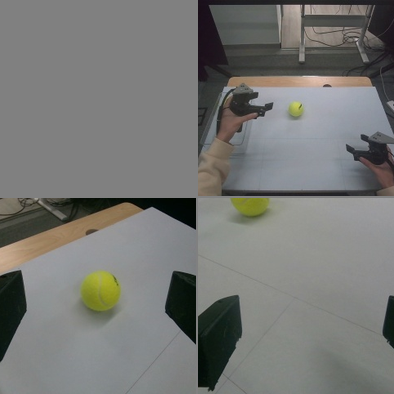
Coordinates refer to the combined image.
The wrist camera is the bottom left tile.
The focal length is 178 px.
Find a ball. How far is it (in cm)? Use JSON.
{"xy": [100, 290], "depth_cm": 26.7}
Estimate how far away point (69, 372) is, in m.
0.241
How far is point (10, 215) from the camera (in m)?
1.769
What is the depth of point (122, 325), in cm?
29.6
